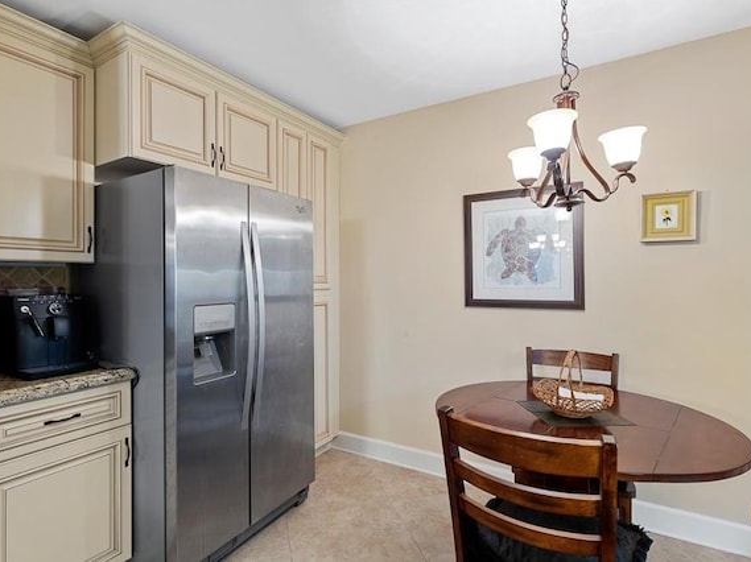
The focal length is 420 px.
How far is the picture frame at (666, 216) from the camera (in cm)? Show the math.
Edge pixels: (641, 216), (698, 216)
Physical span ≈ 28.7 cm
Apparent span = 698 − 641 = 57 px
Depth = focal length × physical span ÷ apparent span = 420 × 28.7 ÷ 57 = 211.5 cm
